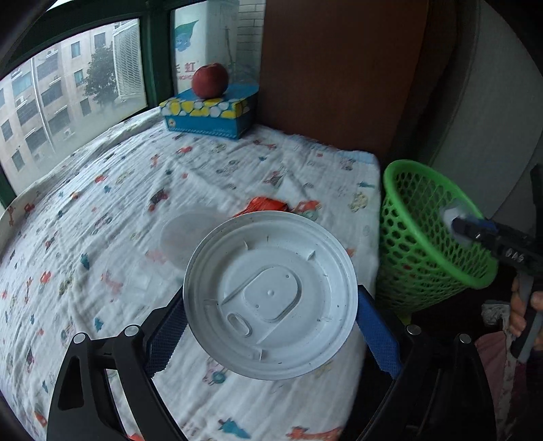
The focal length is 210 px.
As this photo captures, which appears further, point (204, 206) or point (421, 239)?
point (204, 206)

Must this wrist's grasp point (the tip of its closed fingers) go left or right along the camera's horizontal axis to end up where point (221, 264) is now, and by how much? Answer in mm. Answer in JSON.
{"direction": "left", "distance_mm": 28}

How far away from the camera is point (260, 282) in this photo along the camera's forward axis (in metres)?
0.114

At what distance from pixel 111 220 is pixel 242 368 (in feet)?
1.018

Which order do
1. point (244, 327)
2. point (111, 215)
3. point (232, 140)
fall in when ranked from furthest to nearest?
point (232, 140) > point (111, 215) > point (244, 327)

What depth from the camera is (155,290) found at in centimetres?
20.5

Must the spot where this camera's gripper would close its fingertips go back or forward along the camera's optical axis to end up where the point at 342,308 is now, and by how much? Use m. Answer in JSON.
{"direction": "back", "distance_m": 0.030}

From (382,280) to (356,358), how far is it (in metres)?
0.182

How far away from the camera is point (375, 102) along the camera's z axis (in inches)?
11.84

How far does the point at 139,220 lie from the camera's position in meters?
0.266

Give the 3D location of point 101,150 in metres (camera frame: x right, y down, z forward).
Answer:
(-0.458, -0.219, 0.396)

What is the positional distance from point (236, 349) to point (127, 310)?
0.567ft

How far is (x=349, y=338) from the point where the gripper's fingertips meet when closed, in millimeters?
114

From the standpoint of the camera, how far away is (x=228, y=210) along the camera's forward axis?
28.4 cm

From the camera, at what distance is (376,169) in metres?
0.349

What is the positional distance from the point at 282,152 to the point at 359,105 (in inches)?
7.20

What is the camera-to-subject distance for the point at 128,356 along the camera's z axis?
5.1 cm

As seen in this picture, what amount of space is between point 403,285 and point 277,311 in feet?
0.848

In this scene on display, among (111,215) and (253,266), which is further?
(111,215)

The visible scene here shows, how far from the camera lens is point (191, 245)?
19.8 cm

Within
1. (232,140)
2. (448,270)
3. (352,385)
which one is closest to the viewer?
(352,385)

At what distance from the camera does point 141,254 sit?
0.232m

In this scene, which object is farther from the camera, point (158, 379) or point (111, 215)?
point (111, 215)

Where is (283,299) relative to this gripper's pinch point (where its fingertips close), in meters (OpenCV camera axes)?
(0.007, 0.002, -0.022)

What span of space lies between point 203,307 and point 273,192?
0.231 metres

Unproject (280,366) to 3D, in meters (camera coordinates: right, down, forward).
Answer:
(0.005, 0.068, 0.089)

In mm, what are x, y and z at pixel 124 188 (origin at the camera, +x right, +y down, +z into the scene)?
(-270, -78, 311)
